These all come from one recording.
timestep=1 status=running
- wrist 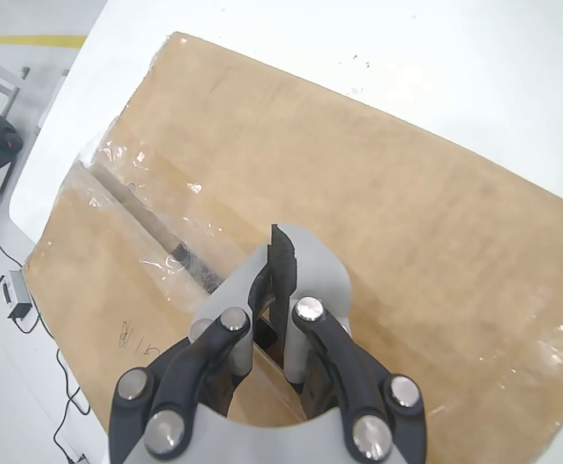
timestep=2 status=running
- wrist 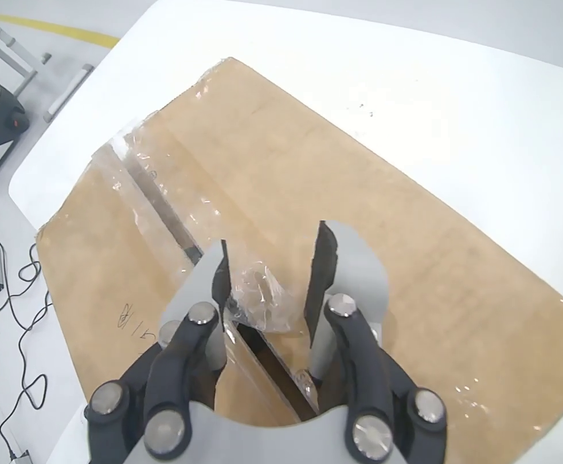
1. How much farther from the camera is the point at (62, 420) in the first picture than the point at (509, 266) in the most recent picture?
100.3 cm
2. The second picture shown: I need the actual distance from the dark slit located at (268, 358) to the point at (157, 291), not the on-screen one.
8.5 cm
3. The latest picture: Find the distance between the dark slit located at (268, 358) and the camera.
13.6 cm
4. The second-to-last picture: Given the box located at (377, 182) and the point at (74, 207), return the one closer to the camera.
the box located at (377, 182)
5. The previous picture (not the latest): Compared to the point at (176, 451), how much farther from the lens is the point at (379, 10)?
28.8 cm
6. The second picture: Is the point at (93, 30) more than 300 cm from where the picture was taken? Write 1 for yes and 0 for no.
0
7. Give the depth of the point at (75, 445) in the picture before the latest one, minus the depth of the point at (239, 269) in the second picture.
91.7 cm
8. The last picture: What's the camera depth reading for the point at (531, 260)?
26.6 cm
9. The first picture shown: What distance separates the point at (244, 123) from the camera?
17.0 cm
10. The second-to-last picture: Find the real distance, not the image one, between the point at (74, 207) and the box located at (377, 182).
21.5 cm
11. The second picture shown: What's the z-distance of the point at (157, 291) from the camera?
17.1 cm
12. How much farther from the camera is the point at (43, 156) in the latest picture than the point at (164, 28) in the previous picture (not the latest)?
7.7 cm
